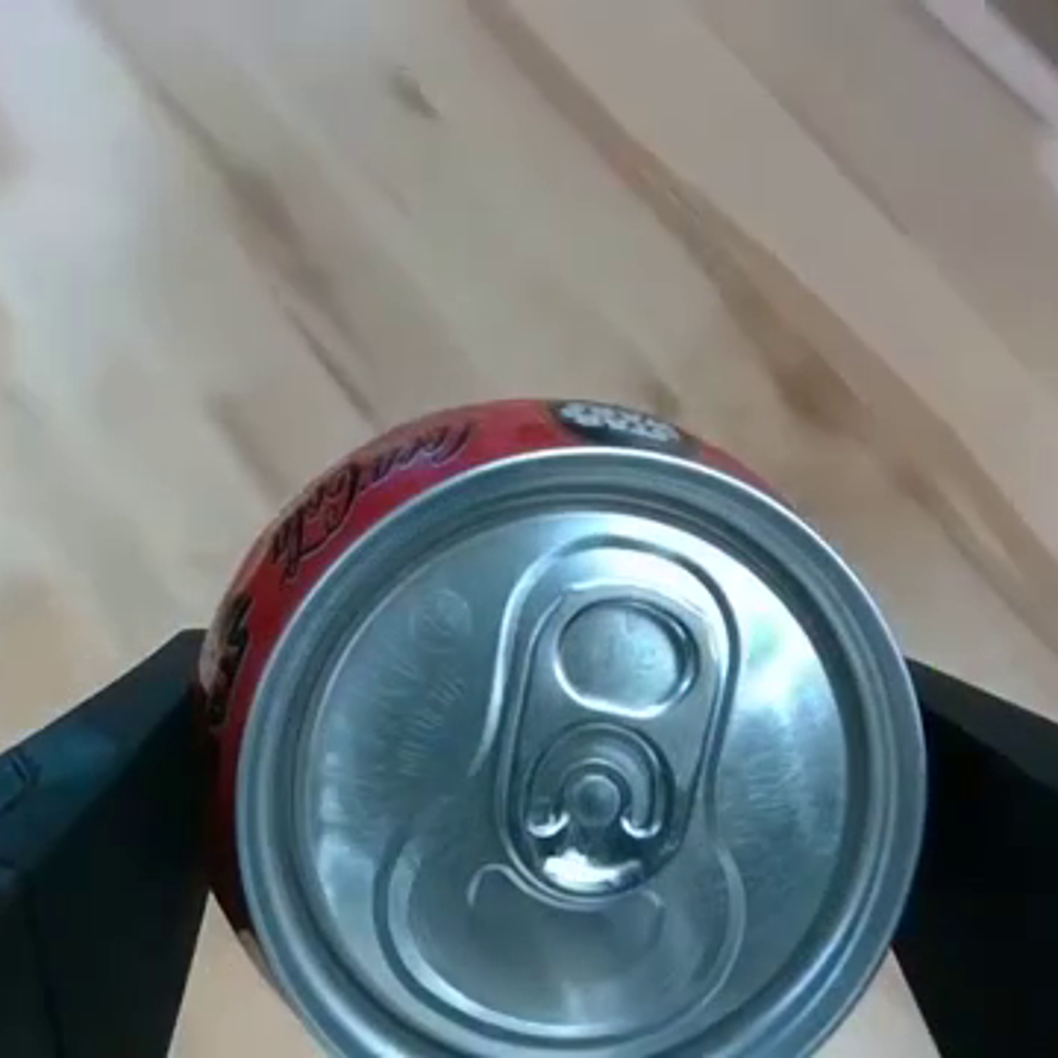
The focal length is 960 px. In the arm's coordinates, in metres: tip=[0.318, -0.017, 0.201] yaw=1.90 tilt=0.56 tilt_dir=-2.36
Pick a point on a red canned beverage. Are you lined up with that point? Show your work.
Red canned beverage: pixel (568, 797)
Going straight down, the gripper lands at: (553, 681)
Offset right in the image ≈ 0.007 m
Offset up in the image ≈ -0.007 m
Image right, in the arm's axes = (cos(yaw), sin(yaw)) = (cos(1.90), sin(1.90)) = (-0.323, 0.946)
Image up, in the arm's axes = (-sin(yaw), cos(yaw)) = (-0.946, -0.323)
Move = offset right · image right + offset up · image up = 0.007 · (-0.323, 0.946) + (-0.007) · (-0.946, -0.323) = (0.004, 0.009) m
Goal = tip + move = (0.318, -0.017) + (0.004, 0.009) = (0.322, -0.008) m
Length of the move = √(0.004² + 0.009²) = 0.010 m
Lined up (within 0.02 m)? 0.010 < 0.02, so yes
